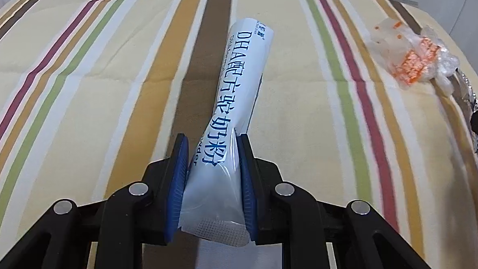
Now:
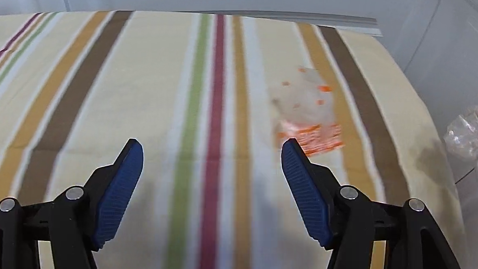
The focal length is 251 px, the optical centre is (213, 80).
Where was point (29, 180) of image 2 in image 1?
[186, 110]
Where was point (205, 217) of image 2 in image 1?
[369, 122]
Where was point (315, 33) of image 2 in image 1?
[388, 4]
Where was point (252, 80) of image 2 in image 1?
[360, 30]
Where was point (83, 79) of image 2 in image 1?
[215, 21]
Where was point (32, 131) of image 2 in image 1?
[173, 64]
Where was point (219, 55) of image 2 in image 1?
[329, 11]
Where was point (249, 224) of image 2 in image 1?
[397, 127]
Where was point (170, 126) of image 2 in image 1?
[317, 58]
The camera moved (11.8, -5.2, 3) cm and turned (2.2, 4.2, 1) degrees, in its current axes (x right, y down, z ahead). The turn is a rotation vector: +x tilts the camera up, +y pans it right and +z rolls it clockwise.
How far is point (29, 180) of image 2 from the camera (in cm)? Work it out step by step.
Same point in image 1: (186, 110)
Lens distortion: too large to triangulate
Estimated depth ≈ 15.2 cm
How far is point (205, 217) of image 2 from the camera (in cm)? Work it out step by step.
Same point in image 1: (369, 122)
Lens distortion: too large to triangulate
Estimated depth ≈ 14.9 cm
